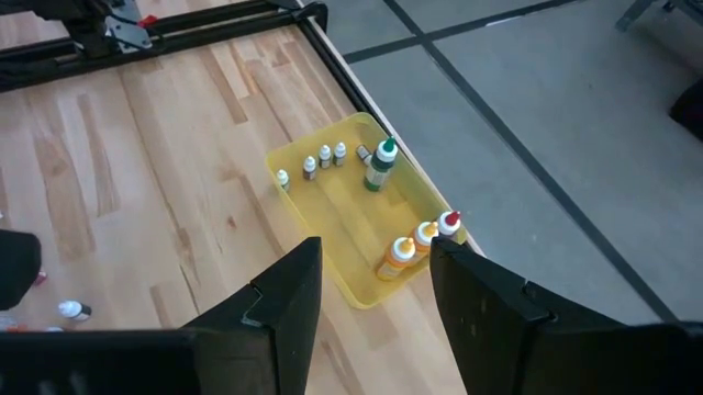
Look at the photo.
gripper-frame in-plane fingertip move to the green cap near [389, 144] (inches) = right: 1.8, then down: 2.1
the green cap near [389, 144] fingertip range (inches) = 15.6
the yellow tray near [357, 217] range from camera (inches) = 21.7
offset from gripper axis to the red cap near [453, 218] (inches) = right: 4.8, then down: 5.2
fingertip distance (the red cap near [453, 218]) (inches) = 14.4
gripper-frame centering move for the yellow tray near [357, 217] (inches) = right: 0.1, then down: 6.8
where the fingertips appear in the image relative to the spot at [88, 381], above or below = above
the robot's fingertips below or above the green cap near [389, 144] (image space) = below
